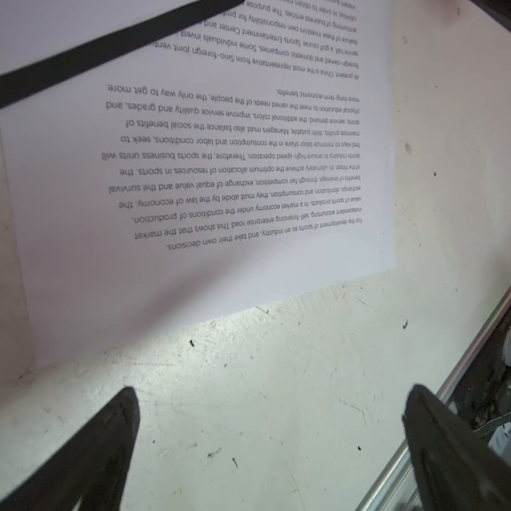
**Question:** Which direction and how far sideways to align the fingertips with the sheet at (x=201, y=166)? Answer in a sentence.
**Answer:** My estimate is 30 millimeters to the left.

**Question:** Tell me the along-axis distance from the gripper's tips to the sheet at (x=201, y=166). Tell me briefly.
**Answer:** Something like 82 millimeters.

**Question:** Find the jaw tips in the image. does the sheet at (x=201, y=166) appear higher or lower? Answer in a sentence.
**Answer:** The sheet at (x=201, y=166) is higher in the image.

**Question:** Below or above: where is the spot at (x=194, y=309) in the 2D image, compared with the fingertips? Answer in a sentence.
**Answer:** The spot at (x=194, y=309) appears above the fingertips in the 2D image.

